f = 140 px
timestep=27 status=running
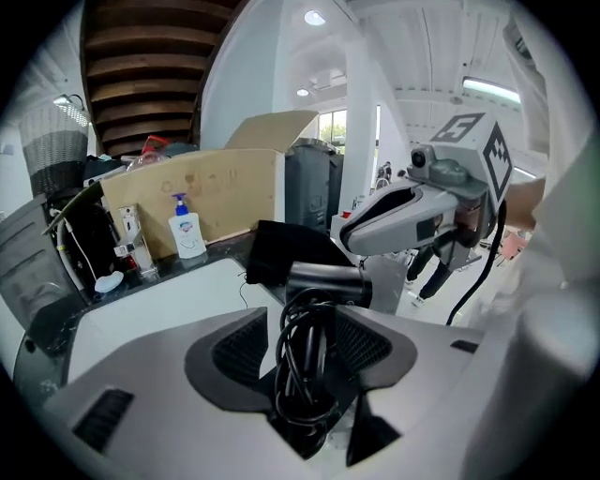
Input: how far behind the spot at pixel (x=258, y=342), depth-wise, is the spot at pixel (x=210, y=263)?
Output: approx. 251 millimetres
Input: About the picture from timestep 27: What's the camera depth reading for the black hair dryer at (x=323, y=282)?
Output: approx. 176 millimetres
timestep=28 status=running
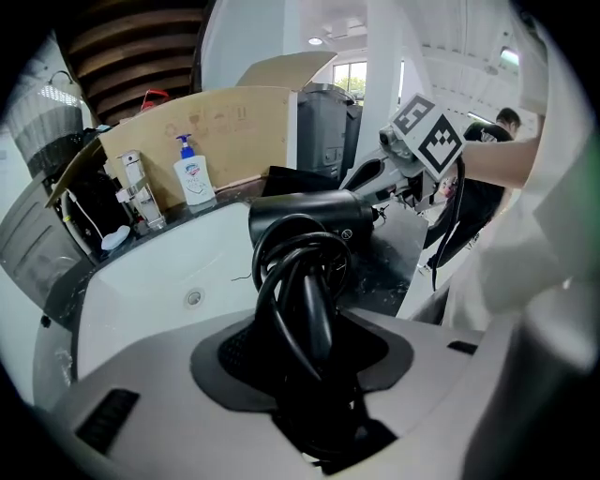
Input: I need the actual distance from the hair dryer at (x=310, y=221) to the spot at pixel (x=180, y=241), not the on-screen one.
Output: approx. 330 millimetres
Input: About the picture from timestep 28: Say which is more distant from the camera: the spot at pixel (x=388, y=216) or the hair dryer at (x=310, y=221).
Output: the spot at pixel (x=388, y=216)
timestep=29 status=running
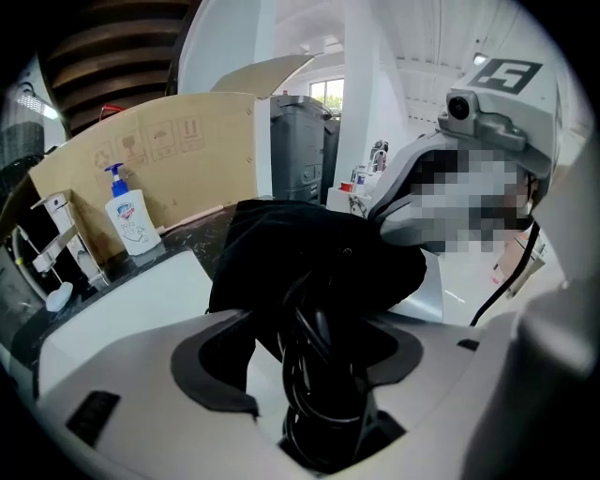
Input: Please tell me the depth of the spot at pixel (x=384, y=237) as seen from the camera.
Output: approx. 81 millimetres
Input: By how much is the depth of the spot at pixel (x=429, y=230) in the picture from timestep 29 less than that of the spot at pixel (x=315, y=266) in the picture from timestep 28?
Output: 44 millimetres
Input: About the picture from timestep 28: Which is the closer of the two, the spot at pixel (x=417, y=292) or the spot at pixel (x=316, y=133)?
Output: the spot at pixel (x=316, y=133)
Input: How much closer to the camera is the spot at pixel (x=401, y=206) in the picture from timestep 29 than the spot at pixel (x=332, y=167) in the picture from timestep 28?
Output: 1017 millimetres
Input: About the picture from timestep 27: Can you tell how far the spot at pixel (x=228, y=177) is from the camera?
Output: approx. 367 millimetres
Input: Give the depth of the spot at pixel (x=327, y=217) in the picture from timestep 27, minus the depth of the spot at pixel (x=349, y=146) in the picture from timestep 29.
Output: 357 millimetres
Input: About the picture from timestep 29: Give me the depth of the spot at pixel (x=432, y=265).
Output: approx. 195 millimetres
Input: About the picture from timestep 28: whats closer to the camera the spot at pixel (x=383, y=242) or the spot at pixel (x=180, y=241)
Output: the spot at pixel (x=383, y=242)
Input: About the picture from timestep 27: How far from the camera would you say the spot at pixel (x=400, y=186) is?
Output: approx. 135 millimetres
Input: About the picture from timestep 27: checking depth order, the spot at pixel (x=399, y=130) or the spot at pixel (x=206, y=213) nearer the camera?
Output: the spot at pixel (x=206, y=213)
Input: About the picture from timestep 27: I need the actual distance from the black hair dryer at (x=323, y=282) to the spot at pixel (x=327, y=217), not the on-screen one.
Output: approx. 1289 millimetres
